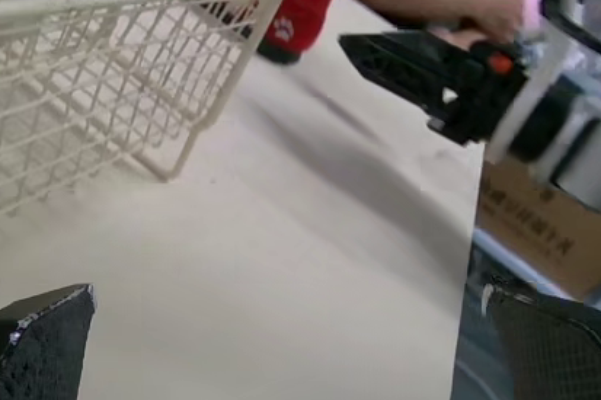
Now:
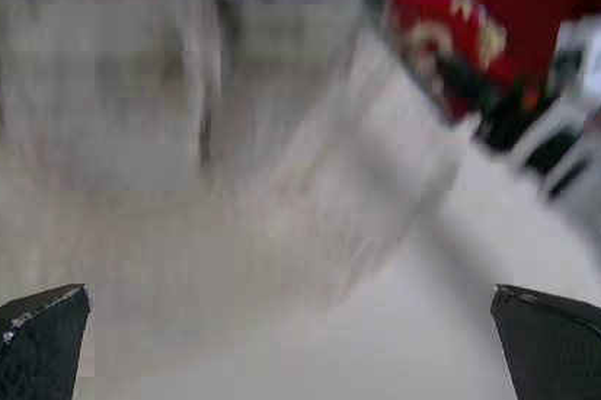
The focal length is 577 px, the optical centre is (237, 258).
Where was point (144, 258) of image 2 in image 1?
out of view
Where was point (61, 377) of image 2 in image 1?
on the gripper
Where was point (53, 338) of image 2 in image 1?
on the gripper
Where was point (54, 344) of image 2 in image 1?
on the gripper
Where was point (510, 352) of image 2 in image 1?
on the gripper
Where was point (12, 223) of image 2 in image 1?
out of view
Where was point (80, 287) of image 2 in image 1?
on the gripper
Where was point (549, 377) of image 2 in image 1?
on the gripper
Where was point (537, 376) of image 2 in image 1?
on the gripper
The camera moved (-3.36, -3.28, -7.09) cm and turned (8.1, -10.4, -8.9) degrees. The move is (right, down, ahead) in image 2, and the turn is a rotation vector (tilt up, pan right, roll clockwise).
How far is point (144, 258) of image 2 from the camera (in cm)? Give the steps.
Same point in image 1: out of view, so can't triangulate
Depth ≈ 29.8 cm
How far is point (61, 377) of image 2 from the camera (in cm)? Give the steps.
Same point in image 1: it moves with the camera, so can't triangulate
Depth ≈ 8.5 cm
